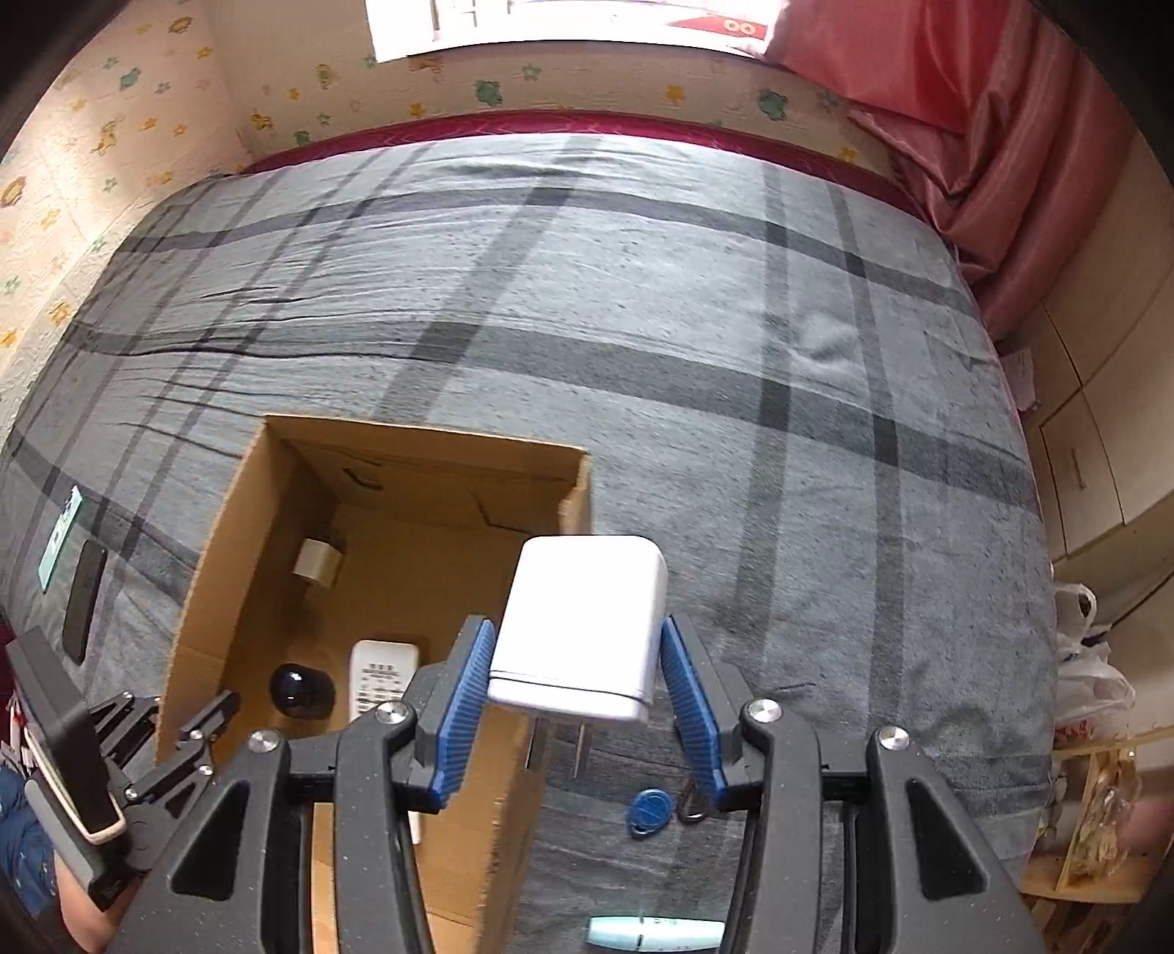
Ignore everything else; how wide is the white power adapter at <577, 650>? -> 4.1 cm
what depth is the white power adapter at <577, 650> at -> 10.8 cm
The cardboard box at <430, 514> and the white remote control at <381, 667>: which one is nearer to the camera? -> The white remote control
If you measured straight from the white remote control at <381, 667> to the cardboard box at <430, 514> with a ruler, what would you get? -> 11.1 cm
